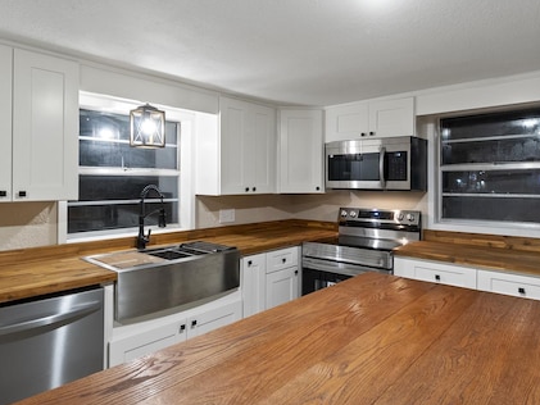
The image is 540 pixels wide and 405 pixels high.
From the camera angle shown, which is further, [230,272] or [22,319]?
[230,272]

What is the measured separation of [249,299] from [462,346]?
2081 mm

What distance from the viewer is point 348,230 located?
3761mm

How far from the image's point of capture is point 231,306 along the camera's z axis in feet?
9.21

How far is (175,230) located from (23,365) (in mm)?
1552

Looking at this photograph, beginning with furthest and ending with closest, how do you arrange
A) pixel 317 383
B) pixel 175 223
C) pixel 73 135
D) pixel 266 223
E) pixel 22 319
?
pixel 266 223, pixel 175 223, pixel 73 135, pixel 22 319, pixel 317 383

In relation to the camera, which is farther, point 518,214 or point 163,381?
point 518,214

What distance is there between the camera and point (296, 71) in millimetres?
2525

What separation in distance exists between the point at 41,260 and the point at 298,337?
2.04m

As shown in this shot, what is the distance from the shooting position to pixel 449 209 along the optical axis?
128 inches

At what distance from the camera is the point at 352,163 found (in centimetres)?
342

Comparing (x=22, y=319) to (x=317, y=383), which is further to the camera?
(x=22, y=319)

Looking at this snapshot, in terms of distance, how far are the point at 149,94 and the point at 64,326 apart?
1608mm

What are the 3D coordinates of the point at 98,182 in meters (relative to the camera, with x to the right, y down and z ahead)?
(-1.31, -0.16, 2.88)

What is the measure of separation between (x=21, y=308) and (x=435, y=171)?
3133 millimetres

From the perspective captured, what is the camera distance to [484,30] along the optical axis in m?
1.78

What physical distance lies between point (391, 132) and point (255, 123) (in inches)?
49.6

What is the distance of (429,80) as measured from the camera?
2705 mm

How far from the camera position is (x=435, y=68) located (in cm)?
242

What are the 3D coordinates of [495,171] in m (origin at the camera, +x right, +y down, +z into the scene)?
(1.89, -0.27, 2.96)

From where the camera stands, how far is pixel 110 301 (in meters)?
2.16

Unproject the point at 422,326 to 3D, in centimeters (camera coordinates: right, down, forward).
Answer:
(49, 39, 117)

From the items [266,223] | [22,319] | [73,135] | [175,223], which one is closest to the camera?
[22,319]
